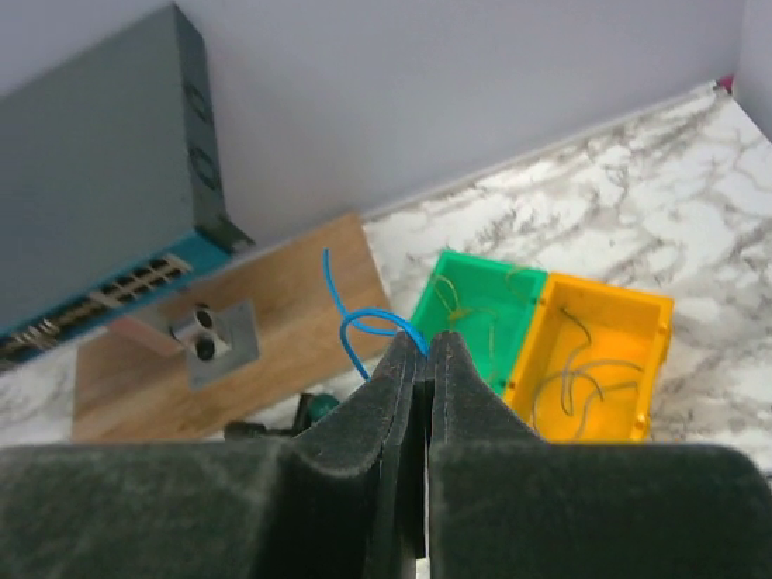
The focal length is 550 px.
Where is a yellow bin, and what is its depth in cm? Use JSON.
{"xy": [595, 347], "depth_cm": 57.4}
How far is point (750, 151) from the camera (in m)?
0.653
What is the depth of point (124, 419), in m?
0.681
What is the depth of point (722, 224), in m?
0.613
